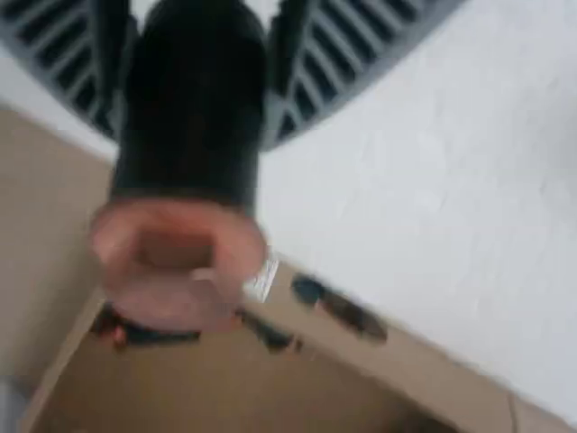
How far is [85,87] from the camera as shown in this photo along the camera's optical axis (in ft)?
0.36

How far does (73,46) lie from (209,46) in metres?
0.03

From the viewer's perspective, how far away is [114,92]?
112 mm

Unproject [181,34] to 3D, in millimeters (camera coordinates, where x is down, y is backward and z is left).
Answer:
(-47, -111, 27)

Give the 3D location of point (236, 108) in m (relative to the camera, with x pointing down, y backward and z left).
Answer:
(-0.027, -0.107, 0.012)

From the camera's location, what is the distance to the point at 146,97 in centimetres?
10.5

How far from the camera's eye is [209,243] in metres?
0.10

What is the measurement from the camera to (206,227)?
0.308 feet

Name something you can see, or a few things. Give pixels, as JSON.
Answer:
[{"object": "cardboard box", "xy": [424, 373]}]

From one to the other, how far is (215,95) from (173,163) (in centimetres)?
2.4

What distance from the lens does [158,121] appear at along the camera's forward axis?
10.0cm

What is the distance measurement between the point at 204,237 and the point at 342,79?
0.05 metres

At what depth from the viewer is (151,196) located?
0.09 m

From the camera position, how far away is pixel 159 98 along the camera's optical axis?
4.06 inches
